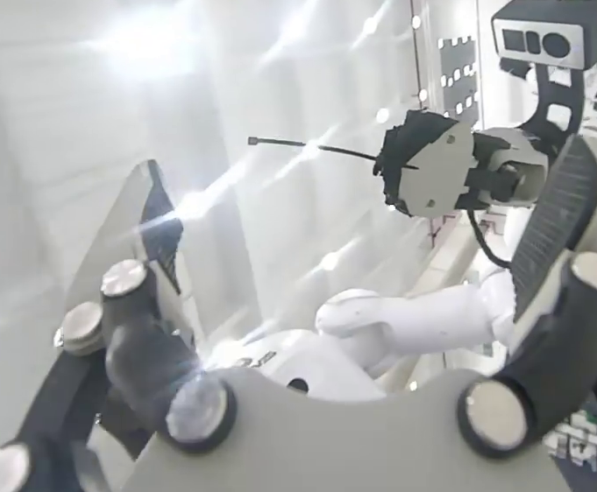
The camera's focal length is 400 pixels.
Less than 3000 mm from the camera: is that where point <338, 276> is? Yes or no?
no

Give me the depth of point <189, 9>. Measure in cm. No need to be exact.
I'd estimate 336 cm.

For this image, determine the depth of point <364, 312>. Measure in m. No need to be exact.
Point <364, 312> sits about 0.67 m away.

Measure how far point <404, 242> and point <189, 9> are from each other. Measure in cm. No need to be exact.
That's roughly 527 cm.

